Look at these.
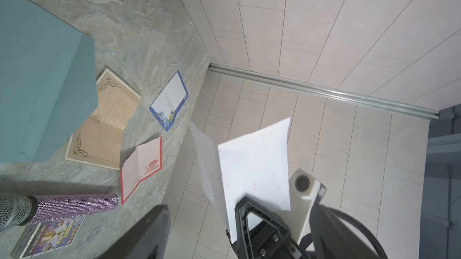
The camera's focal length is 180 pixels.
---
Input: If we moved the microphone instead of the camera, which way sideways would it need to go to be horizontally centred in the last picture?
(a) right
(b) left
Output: a
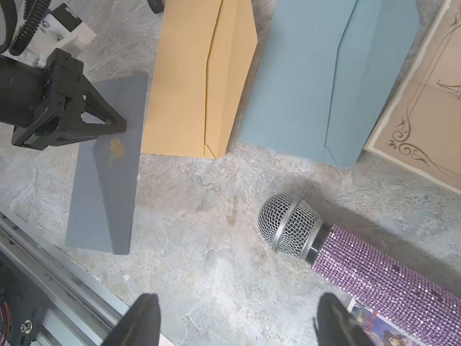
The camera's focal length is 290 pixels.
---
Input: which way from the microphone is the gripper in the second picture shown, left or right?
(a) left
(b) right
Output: a
